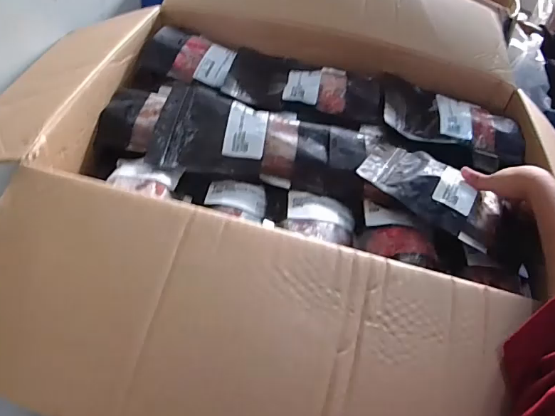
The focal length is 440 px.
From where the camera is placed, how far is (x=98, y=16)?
2.531 feet

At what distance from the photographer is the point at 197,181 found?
0.531m

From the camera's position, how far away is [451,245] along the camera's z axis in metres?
0.514

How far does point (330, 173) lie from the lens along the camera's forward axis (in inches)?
21.78

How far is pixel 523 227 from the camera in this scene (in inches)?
19.96

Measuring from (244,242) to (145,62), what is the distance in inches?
15.40

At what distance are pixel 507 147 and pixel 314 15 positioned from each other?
371 millimetres

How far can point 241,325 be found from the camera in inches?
12.82

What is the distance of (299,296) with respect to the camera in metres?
0.344

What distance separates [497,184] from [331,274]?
0.258 m

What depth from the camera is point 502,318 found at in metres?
0.355

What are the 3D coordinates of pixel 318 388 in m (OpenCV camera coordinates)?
(0.034, 0.134, 0.309)

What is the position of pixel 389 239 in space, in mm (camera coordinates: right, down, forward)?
(131, 35, 500)

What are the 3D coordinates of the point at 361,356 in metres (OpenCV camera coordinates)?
(0.068, 0.114, 0.325)

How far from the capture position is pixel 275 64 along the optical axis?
2.247 feet

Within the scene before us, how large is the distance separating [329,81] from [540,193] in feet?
1.152

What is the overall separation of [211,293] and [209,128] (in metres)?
0.279
